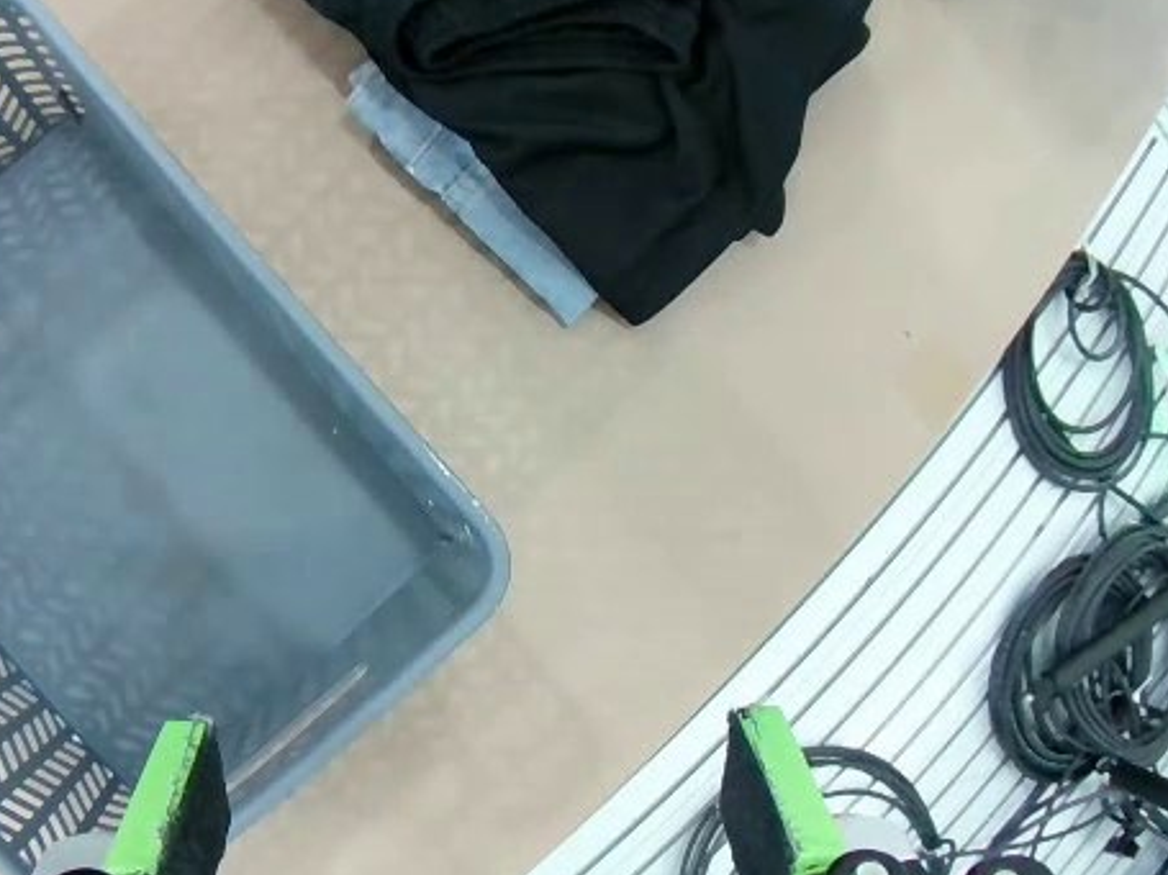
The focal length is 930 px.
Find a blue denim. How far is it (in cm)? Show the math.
Location: (429, 150)
Edge pixels: (352, 73), (587, 307)
Span in the image = √((587 − 352)² + (307 − 73)²) = 332 px
Real span ≈ 15.5 cm
Depth = focal length × real span ÷ span in the image = 930 × 15.5 ÷ 332 = 43.4 cm
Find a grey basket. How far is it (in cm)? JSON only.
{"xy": [57, 470], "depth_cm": 41.0}
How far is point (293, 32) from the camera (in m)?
0.43
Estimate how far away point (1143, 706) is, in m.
0.59
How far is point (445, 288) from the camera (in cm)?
43.1
